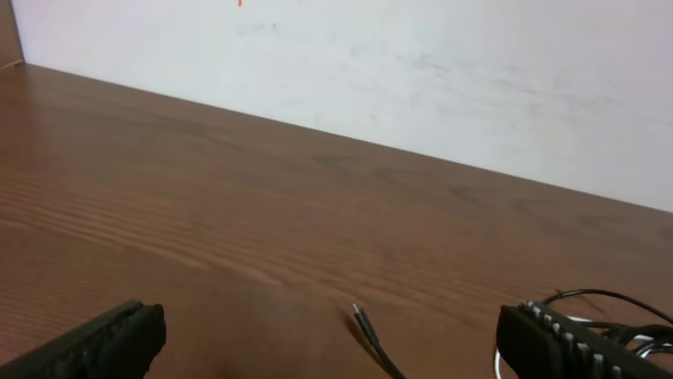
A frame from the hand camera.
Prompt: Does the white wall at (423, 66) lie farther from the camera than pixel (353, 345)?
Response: Yes.

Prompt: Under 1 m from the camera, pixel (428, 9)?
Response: Yes.

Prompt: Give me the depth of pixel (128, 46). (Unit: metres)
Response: Approximately 0.567 m.

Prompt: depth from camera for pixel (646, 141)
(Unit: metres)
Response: Approximately 0.560 m.

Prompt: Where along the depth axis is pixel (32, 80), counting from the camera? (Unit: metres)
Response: Approximately 0.540 m.

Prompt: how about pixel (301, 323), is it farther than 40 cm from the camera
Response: No.

